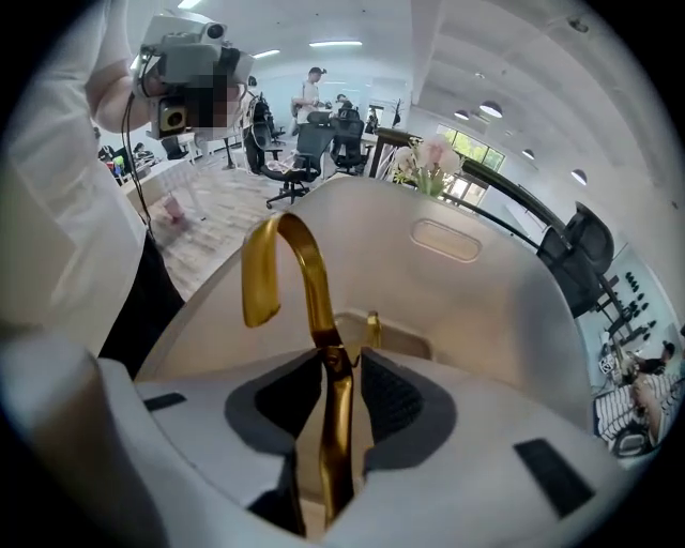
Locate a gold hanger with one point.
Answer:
(304,268)

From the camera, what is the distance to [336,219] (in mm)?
497

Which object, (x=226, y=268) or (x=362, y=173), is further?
(x=362, y=173)

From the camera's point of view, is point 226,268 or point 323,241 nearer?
point 226,268

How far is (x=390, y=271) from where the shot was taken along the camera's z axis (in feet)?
1.27

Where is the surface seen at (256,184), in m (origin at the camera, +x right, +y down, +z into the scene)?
(-1.369, -1.379, 2.191)

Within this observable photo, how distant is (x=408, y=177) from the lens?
32.0cm

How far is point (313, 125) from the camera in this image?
152.9cm

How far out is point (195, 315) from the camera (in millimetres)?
250

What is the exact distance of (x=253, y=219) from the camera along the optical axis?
166.9cm

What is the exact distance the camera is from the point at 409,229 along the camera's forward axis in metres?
0.52

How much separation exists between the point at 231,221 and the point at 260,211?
0.36 m

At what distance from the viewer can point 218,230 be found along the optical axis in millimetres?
1502

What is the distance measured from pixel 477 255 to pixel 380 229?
393 mm

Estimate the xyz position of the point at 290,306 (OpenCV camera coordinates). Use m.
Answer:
(-0.103, 0.069, 0.305)

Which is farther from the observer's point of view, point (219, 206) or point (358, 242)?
point (219, 206)

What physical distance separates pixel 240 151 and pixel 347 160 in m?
2.19

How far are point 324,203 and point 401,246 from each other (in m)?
0.31
